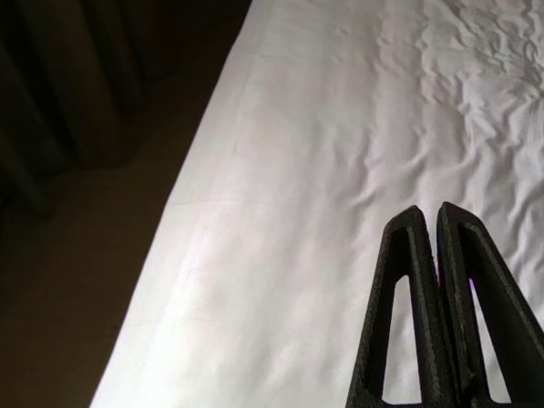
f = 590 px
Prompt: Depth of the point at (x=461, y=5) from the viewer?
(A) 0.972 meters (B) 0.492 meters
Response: A

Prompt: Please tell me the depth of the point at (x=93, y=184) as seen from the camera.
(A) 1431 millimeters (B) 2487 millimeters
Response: A

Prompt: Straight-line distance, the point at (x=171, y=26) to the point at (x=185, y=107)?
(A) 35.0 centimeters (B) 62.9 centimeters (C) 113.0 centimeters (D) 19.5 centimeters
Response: A

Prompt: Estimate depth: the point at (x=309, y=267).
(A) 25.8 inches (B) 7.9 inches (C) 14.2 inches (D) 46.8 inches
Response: A

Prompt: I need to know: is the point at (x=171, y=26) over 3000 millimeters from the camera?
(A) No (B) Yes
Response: A

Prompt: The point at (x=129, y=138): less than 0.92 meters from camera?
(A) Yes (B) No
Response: B

